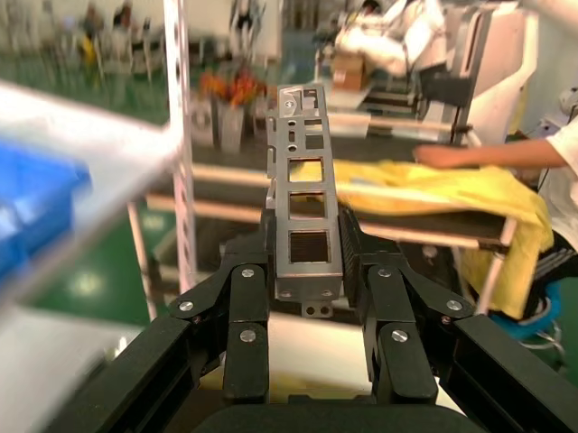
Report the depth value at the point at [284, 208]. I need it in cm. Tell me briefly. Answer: Looks like 16.3cm.
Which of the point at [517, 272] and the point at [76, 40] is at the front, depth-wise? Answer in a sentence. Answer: That would be the point at [517, 272].
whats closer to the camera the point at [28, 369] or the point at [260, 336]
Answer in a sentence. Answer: It's the point at [260, 336].
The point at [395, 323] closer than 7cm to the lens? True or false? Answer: False.
